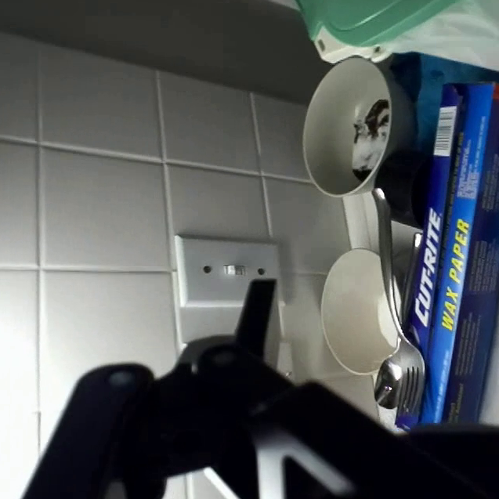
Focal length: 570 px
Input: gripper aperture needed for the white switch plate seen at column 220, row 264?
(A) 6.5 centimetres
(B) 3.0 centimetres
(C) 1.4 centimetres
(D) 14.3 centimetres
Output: A
